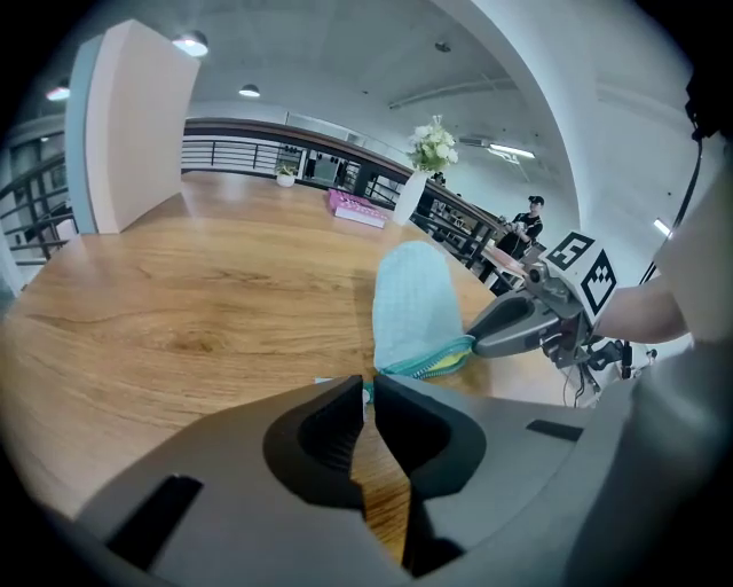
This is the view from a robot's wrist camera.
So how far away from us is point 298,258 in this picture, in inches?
Looks like 9.4 inches.
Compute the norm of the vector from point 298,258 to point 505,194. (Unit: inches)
Around 220.2 inches.
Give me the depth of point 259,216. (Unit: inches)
11.7 inches.
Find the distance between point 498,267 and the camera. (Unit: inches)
I'd estimate 54.5 inches.
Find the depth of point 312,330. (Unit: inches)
The depth is 6.3 inches.
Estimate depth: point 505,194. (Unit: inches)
Looks like 138.6 inches.
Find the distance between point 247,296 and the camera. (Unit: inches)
6.2 inches.
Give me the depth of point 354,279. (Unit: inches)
Maybe 9.8 inches.
